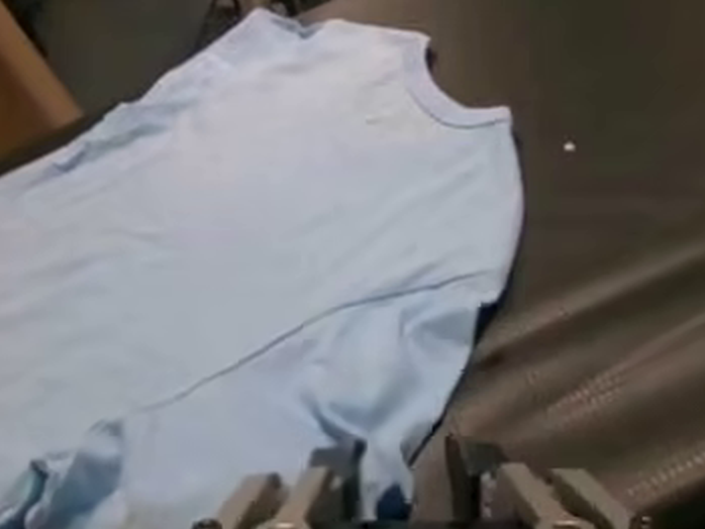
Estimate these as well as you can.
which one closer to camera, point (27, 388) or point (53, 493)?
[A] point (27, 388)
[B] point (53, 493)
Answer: B
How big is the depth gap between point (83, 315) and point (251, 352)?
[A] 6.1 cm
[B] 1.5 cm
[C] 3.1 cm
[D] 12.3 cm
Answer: A
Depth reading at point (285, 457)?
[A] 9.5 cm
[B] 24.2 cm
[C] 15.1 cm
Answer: B
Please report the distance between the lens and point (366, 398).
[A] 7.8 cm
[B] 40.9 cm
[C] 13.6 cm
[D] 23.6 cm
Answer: D
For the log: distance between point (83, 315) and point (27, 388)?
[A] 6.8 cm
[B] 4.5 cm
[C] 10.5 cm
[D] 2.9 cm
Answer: B
